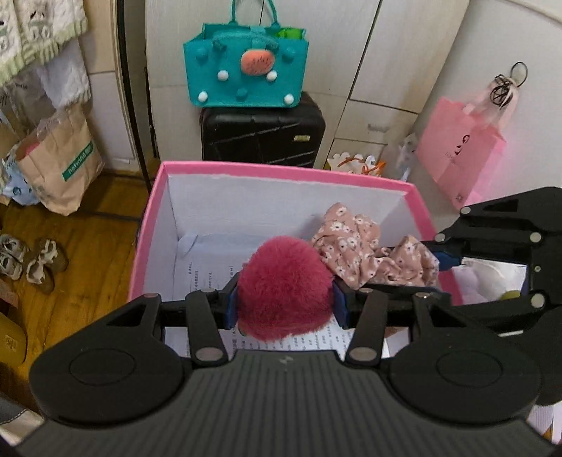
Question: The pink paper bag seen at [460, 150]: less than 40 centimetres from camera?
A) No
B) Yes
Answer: A) No

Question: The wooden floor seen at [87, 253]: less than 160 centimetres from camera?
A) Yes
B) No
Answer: A) Yes

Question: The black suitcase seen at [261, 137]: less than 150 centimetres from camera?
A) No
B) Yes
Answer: B) Yes

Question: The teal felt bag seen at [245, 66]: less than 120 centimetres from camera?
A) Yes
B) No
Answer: A) Yes

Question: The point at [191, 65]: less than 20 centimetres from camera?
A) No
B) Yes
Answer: A) No

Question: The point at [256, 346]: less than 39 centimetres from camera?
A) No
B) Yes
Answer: B) Yes

